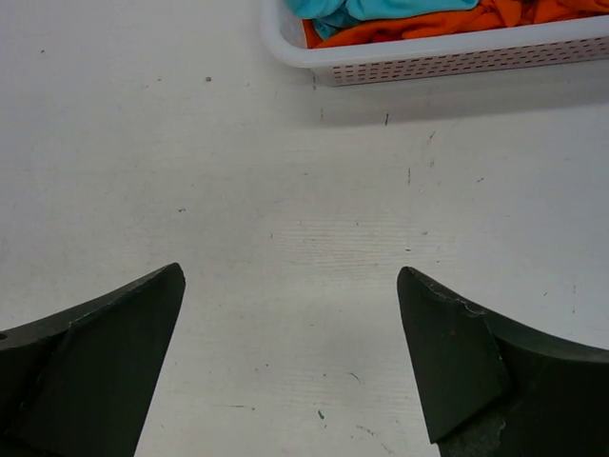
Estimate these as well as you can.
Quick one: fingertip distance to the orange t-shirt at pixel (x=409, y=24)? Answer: Something like 23.3 cm.
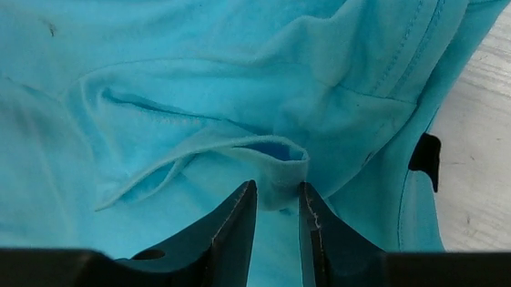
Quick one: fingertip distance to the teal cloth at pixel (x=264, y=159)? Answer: Something like 1.9 cm.
